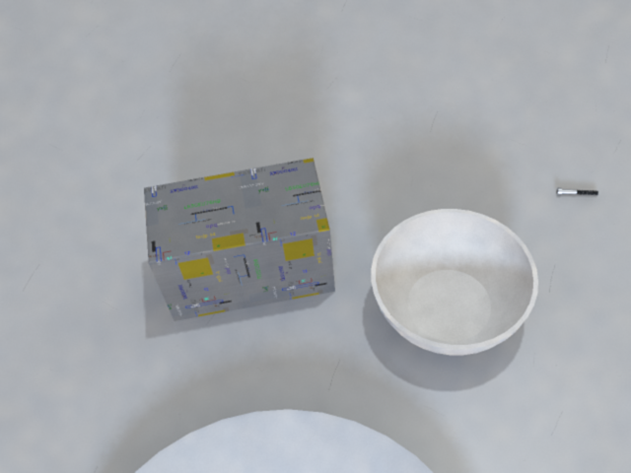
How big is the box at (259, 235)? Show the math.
Physical size ≈ 11.8 cm
Edge pixels: (148, 256), (328, 223)
Apparent size = √((328 - 148)² + (256 - 223)²) = 183 px
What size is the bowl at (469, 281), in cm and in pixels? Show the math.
Physical size ≈ 10.9 cm
Edge pixels: (372, 281), (537, 281)
Apparent size = 537 - 372 = 165 px
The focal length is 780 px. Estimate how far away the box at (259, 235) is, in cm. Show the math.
Distance = focal length × physical size / apparent size = 780 × 11.8 / 183 = 50.3 cm
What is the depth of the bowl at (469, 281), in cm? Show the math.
Distance = focal length × physical size / apparent size = 780 × 10.9 / 165 = 51.5 cm
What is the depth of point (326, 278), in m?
0.555
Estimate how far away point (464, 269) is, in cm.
56.8
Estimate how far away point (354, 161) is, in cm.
64.2
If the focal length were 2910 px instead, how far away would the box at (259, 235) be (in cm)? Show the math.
Distance = focal length × physical size / apparent size = 2910 × 11.8 / 183 = 187.6 cm
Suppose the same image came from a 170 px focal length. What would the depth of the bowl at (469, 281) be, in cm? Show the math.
Distance = focal length × physical size / apparent size = 170 × 10.9 / 165 = 11.2 cm
